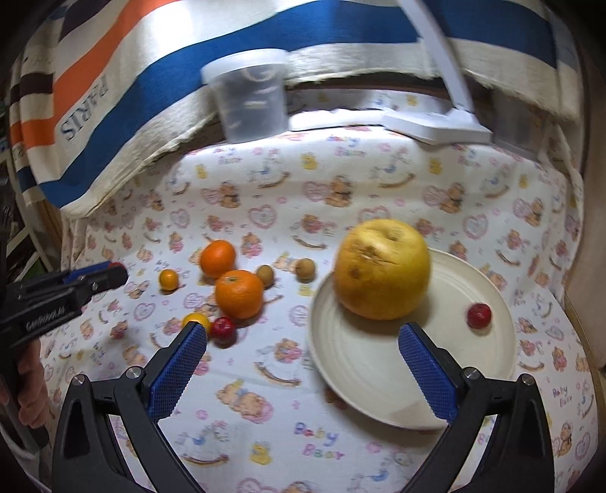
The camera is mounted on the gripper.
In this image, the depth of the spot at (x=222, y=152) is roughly 23.7 centimetres.
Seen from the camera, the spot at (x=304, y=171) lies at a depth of 23.2 centimetres.
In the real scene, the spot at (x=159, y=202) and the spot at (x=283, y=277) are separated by 22.0 centimetres, point to point.
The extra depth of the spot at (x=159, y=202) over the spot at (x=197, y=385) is 13.0 centimetres.
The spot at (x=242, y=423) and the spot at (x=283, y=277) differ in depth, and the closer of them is the spot at (x=242, y=423).
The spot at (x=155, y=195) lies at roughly 28.4 centimetres from the camera.
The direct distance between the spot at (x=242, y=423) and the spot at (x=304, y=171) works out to 23.9 centimetres.
